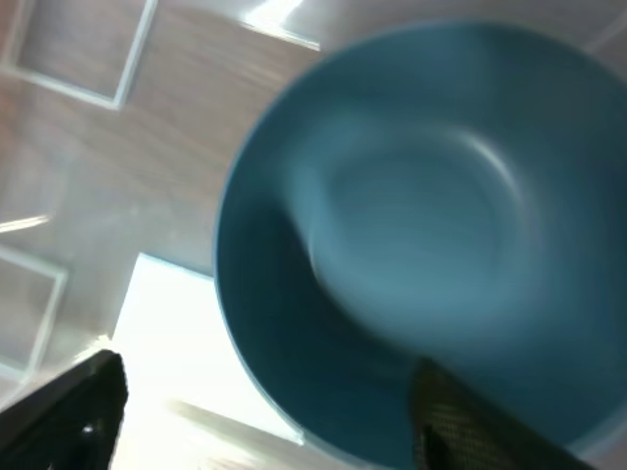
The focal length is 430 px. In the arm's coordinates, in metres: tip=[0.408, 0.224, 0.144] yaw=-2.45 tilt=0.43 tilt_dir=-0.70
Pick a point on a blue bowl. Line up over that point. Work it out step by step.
Blue bowl: at (450, 229)
Where the gripper would land: (280, 306)
Offset right in the picture ≈ 0.089 m
Offset up in the picture ≈ 0.038 m
Picture right, in the arm's axes = (cos(yaw), sin(yaw)) = (cos(-2.45), sin(-2.45)) = (-0.770, -0.638)
Picture up, in the arm's axes = (-sin(yaw), cos(yaw)) = (0.638, -0.770)
Move = offset right × picture right + offset up × picture up = 0.089 × (-0.770, -0.638) + 0.038 × (0.638, -0.770) = (-0.044, -0.086) m
New position = tip + move = (0.408, 0.224) + (-0.044, -0.086) = (0.364, 0.138) m
Distance to move = √((-0.044)² + (-0.086)²) = 0.097 m
Lined up before moving (within 0.02 m)? 0.097 ≥ 0.02, so no
